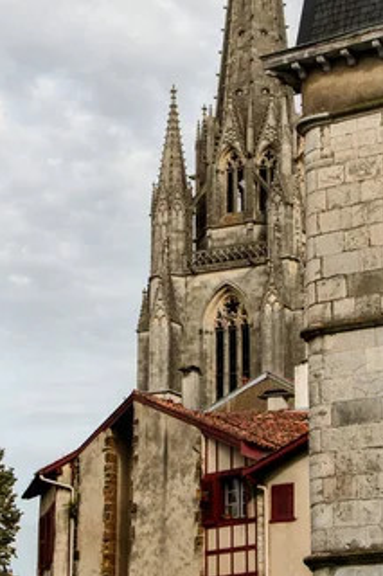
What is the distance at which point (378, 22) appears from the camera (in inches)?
625

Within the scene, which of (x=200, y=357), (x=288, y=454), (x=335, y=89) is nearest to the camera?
(x=335, y=89)

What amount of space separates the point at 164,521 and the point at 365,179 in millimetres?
13164

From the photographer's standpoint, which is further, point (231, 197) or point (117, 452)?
point (231, 197)

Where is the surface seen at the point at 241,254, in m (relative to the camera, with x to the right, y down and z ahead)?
(2.31, -1.53, 69.96)

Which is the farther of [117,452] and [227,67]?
[227,67]

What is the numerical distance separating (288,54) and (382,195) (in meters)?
1.98

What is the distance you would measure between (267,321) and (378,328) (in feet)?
168

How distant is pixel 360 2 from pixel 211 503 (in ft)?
41.2

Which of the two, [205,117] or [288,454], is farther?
[205,117]

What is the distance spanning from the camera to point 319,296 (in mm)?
15608

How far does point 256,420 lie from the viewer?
28.9 meters

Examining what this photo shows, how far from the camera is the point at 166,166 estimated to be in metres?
72.5

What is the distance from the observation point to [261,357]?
66127mm

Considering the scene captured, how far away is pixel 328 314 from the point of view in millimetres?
15473

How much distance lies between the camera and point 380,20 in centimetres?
1590

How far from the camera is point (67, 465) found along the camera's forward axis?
29814mm

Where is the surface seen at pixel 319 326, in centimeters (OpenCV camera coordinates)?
(129, 39, 1547)

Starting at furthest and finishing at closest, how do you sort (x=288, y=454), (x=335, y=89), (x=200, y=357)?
(x=200, y=357) → (x=288, y=454) → (x=335, y=89)

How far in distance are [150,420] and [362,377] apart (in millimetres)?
13551

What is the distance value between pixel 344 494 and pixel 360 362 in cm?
128

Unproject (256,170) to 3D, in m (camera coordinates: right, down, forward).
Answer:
(3.05, -5.54, 71.56)

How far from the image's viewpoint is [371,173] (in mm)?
15557
